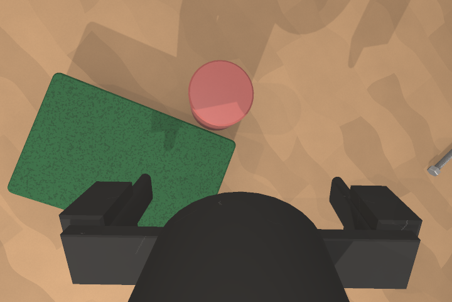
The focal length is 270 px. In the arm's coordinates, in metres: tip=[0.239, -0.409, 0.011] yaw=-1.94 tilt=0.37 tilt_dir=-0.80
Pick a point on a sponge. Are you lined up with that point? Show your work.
Sponge: at (116, 150)
Spot straight below the gripper: (229, 176)
Error right in the picture ≈ -0.070 m
Error up in the picture ≈ 0.019 m
Picture right, in the arm's axes = (cos(yaw), sin(yaw)) = (cos(-1.94), sin(-1.94)) = (-0.361, -0.933)
Picture up, in the arm's axes = (-sin(yaw), cos(yaw)) = (0.933, -0.361)
Move = error right · picture right + error up · picture up = -0.070 · (-0.361, -0.933) + 0.019 · (0.933, -0.361) = (0.043, 0.058) m
New position = tip + move = (0.239, -0.409) + (0.043, 0.058) = (0.282, -0.351) m
Length of the move = √(0.043² + 0.058²) = 0.072 m
Lined up (within 0.02 m)? 0.072 ≥ 0.02, so no
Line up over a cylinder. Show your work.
Cylinder: at (220, 94)
Spot straight below the gripper: (229, 176)
Error right in the picture ≈ -0.012 m
Error up in the picture ≈ 0.050 m
Picture right, in the arm's axes = (cos(yaw), sin(yaw)) = (cos(-1.94), sin(-1.94)) = (-0.361, -0.933)
Picture up, in the arm's axes = (-sin(yaw), cos(yaw)) = (0.933, -0.361)
Move = error right · picture right + error up · picture up = -0.012 · (-0.361, -0.933) + 0.050 · (0.933, -0.361) = (0.051, -0.007) m
New position = tip + move = (0.239, -0.409) + (0.051, -0.007) = (0.290, -0.416) m
Length of the move = √(0.051² + (-0.007)²) = 0.051 m
Lined up to begin with (within 0.02 m)? 0.051 ≥ 0.02, so no
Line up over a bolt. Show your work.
Bolt: at (445, 159)
Spot straight below the gripper: (229, 176)
Error right in the picture ≈ 0.175 m
Error up in the picture ≈ 0.014 m
Picture right, in the arm's axes = (cos(yaw), sin(yaw)) = (cos(-1.94), sin(-1.94)) = (-0.361, -0.933)
Picture up, in the arm's axes = (-sin(yaw), cos(yaw)) = (0.933, -0.361)
Move = error right · picture right + error up · picture up = 0.175 · (-0.361, -0.933) + 0.014 · (0.933, -0.361) = (-0.050, -0.168) m
New position = tip + move = (0.239, -0.409) + (-0.050, -0.168) = (0.189, -0.577) m
Length of the move = √((-0.050)² + (-0.168)²) = 0.175 m
Lined up to begin with (within 0.02 m)? 0.175 ≥ 0.02, so no
